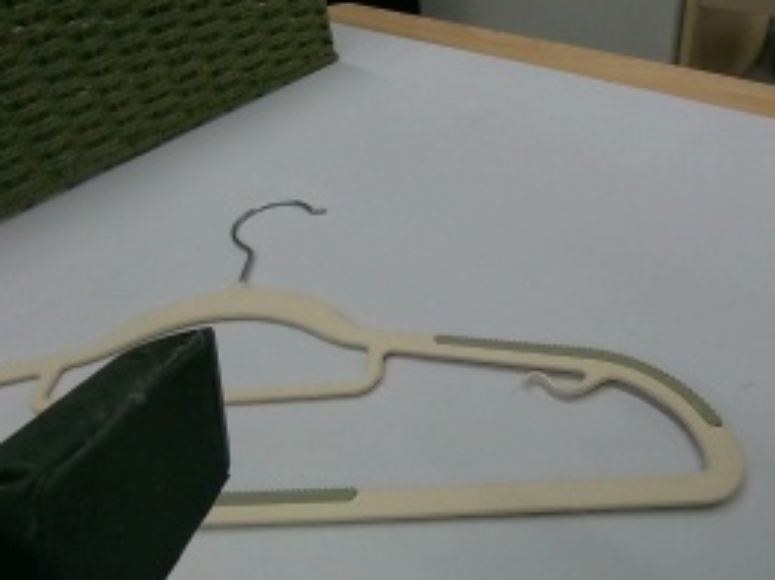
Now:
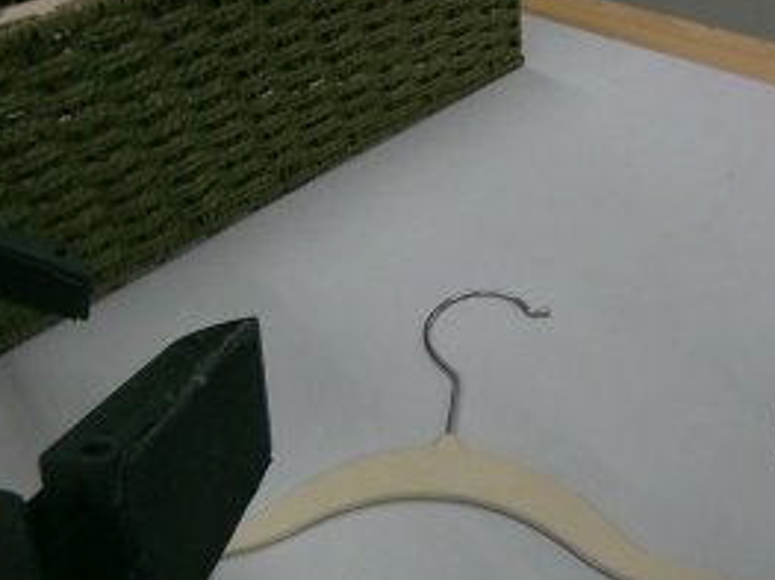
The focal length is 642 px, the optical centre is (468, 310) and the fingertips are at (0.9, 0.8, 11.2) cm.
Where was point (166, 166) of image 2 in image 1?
[26, 125]
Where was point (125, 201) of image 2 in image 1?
out of view
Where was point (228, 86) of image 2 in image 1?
[75, 64]
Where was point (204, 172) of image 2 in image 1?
[60, 133]
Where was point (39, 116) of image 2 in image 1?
out of view
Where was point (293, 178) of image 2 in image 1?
[140, 143]
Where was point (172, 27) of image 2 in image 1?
[23, 15]
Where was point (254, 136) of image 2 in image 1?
[102, 107]
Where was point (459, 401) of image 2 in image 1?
[253, 264]
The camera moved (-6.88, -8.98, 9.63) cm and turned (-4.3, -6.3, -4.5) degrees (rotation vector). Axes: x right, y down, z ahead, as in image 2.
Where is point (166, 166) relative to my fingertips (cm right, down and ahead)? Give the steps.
In image 1: (26, 125)
Lens distortion: small
Without the rotation = (26, 125) rotated by (4.3, 6.3, 4.5) degrees = (130, 55)
Parallax in y = 55 - 166 = -111 px
Pixels from centre = 55 - 310 = -255 px
Depth = (focal length * move down - pixels from centre * move ahead) / parallax = (642 * (-8.98) - (-255) * 9.63) / (-111) = (-5765.16 - (-2455.65)) / (-111) = -3309.51 / (-111) = 29.8 cm
Right of the camera: about -14.2 cm
Down from the camera: about -6.8 cm
Offset = (right, down, depth) - fingertips = (-14.2, -6.8, 29.8) - (0.9, 0.8, 11.2) = (-15.1, -7.6, 18.6) cm
Between the fingers? no
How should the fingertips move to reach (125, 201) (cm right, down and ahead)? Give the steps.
In image 1: out of view, so can't triangulate
Estimated depth: about 29.1 cm
Right of the camera: about -15.7 cm
Down from the camera: about -5.0 cm
Offset = (right, down, depth) - fingertips = (-15.7, -5.0, 29.1) - (0.9, 0.8, 11.2) = (-16.6, -5.8, 17.9) cm
Between the fingers? no
